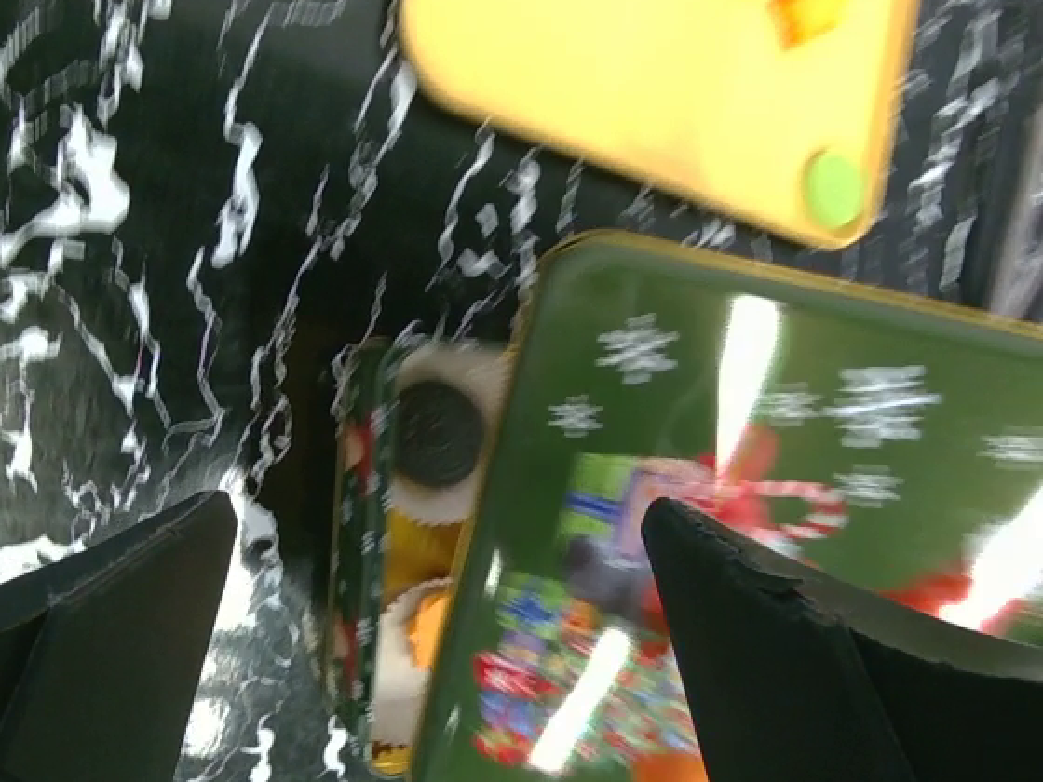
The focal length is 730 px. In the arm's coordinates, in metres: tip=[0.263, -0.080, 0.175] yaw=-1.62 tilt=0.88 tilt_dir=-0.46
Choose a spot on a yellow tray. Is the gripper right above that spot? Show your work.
Yellow tray: at (656, 75)
Spot straight below the gripper: (264, 441)
Error right in the picture: about 0.192 m
Error up in the picture: about 0.179 m
Picture right, in the arm's axes = (cos(yaw), sin(yaw)) = (cos(-1.62), sin(-1.62)) = (-0.049, -0.999)
Picture up, in the arm's axes = (-sin(yaw), cos(yaw)) = (0.999, -0.049)
Move = error right * picture right + error up * picture up = 0.192 * (-0.049, -0.999) + 0.179 * (0.999, -0.049) = (0.169, -0.201) m
Target = tip + move = (0.263, -0.080) + (0.169, -0.201) = (0.432, -0.281) m
Distance to move = sqrt(0.169^2 + (-0.201)^2) = 0.263 m
Lined up (within 0.02 m)? 0.263 >= 0.02, so no
